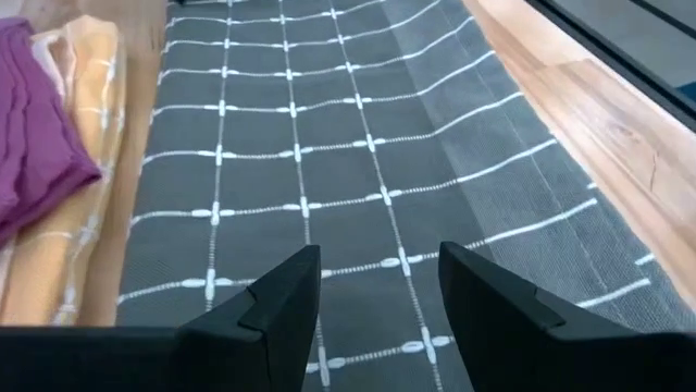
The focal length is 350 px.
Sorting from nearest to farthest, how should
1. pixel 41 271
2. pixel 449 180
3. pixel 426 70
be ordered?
pixel 41 271
pixel 449 180
pixel 426 70

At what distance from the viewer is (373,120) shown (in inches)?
7.04

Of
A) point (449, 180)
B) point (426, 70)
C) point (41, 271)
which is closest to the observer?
point (41, 271)

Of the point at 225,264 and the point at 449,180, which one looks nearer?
the point at 225,264

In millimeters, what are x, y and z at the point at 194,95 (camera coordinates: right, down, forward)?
(-80, -53, 179)

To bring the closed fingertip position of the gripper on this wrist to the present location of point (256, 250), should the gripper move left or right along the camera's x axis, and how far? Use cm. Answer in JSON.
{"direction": "left", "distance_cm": 4.6}

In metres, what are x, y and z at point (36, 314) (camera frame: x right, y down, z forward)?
(-0.098, 0.036, 0.108)

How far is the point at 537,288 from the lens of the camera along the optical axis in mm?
74

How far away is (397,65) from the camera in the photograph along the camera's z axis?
0.204 meters

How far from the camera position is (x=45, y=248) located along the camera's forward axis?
0.390ft

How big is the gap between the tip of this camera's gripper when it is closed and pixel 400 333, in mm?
28

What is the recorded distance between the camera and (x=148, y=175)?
0.146 meters

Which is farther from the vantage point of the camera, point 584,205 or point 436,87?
point 436,87

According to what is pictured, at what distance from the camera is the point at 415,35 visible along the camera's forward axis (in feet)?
0.701

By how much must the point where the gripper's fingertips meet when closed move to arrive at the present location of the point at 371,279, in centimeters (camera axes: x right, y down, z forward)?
(-0.3, 1.0, 1.9)

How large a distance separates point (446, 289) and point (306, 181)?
0.080m

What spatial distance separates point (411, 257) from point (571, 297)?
0.179 feet

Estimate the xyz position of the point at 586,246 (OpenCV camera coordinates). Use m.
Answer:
(0.083, 0.017, 0.123)

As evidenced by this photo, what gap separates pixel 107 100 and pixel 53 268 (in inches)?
3.73

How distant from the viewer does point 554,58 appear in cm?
22.0

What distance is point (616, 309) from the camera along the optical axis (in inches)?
4.37

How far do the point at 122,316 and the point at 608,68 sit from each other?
280mm

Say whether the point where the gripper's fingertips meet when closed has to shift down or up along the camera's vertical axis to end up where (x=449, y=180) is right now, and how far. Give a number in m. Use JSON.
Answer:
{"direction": "up", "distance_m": 0.028}

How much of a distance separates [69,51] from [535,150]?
23.6 centimetres

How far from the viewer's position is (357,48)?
8.52 inches

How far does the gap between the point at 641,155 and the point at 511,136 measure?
0.238 ft
